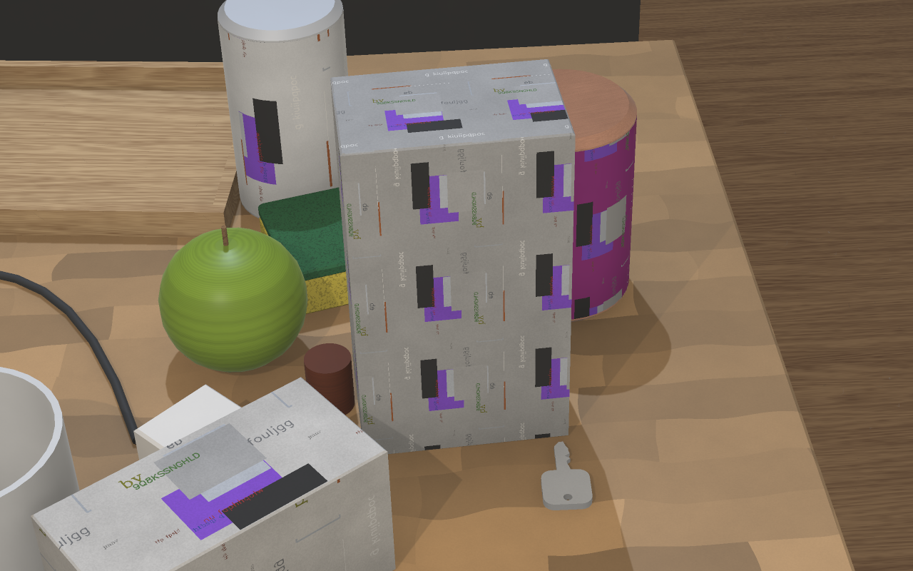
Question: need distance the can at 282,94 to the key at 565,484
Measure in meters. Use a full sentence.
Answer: The estimated distance from the key at 565,484 to the can at 282,94 is 0.263 metres.

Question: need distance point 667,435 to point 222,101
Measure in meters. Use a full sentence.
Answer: The estimated distance from point 222,101 to point 667,435 is 0.394 metres.

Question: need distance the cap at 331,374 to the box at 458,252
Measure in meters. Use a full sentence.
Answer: The estimated distance from the box at 458,252 to the cap at 331,374 is 0.106 metres.

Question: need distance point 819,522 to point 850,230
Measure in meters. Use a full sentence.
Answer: The estimated distance from point 850,230 to point 819,522 is 1.844 metres.

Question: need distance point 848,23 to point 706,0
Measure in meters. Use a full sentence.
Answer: The estimated distance from point 706,0 to point 848,23 is 0.271 metres.

